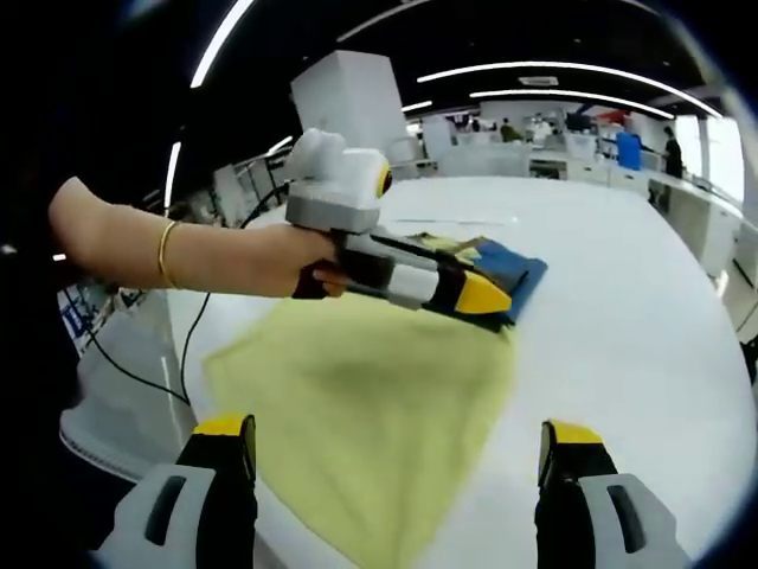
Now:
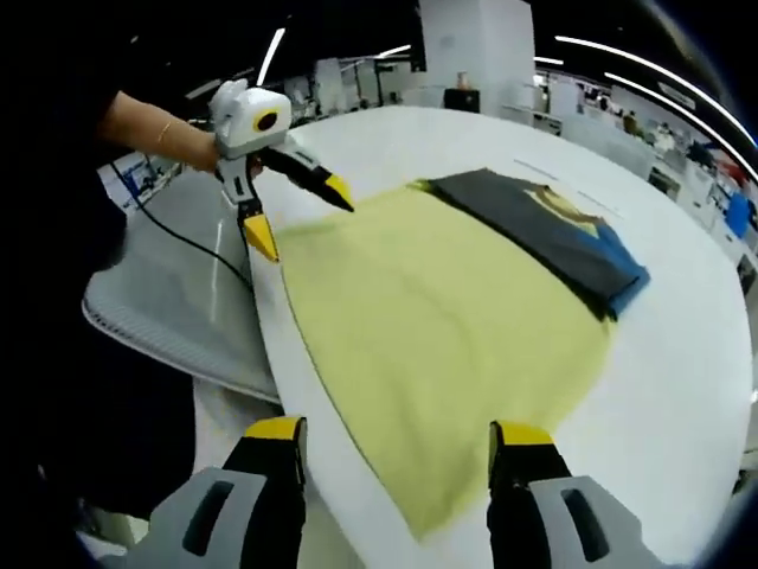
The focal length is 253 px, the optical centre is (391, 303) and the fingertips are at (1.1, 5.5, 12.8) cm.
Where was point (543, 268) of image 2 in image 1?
[430, 313]
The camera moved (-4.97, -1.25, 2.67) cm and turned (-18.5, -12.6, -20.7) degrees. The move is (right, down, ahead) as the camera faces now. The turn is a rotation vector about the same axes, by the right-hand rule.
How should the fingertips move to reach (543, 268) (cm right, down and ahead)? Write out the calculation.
In image 1: (430, 313)
Lens distortion: too large to triangulate
Depth ≈ 22.3 cm
Right of the camera ≈ 15.5 cm
Down from the camera ≈ -3.6 cm
From the fingertips = (right, down, depth) - fingertips = (15.5, -3.6, 22.3) - (1.1, 5.5, 12.8) = (14.4, -9.1, 9.5) cm
Would closing now pinch that exact spot? no
